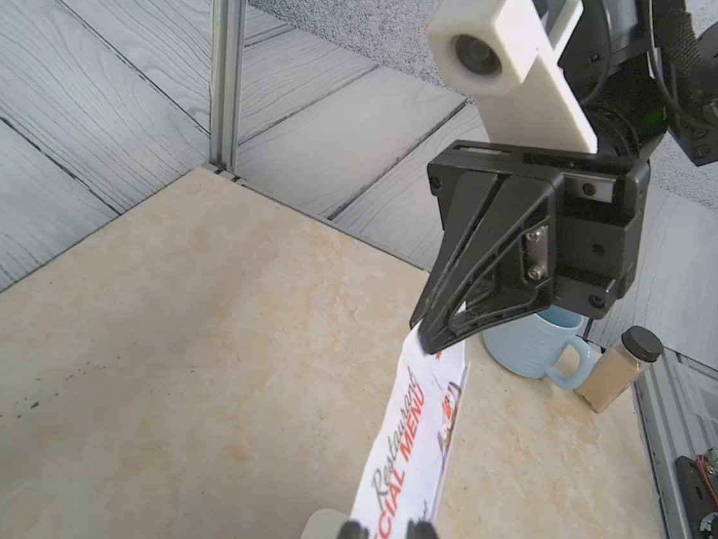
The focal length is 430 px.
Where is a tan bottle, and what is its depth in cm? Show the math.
Position in the image: (622, 363)
Opposite edges: (587, 401), (652, 333)
Span in the image = √((652 − 587)² + (401 − 333)²) = 94 px
Physical span ≈ 10.6 cm
Distance = focal length × physical span ÷ span in the image = 430 × 10.6 ÷ 94 = 48.5 cm
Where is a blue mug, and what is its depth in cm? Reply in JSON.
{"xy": [537, 341], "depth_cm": 50.1}
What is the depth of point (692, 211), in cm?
56.9
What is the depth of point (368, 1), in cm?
54.3
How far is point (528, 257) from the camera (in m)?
0.191
